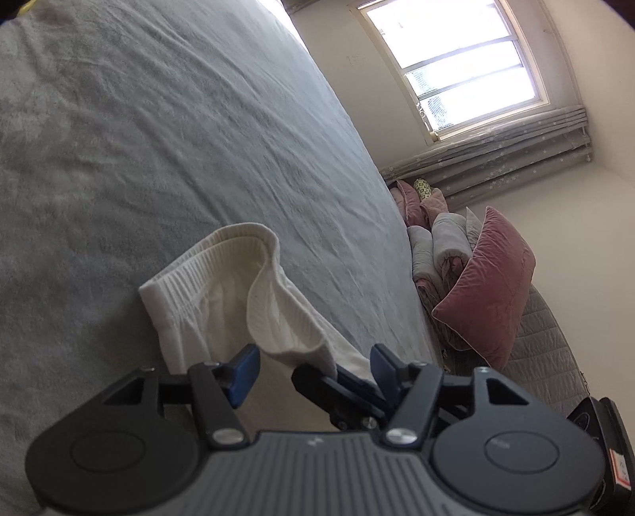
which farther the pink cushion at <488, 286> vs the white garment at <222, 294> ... The pink cushion
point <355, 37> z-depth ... 178.1 cm
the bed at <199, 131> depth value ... 22.0 cm
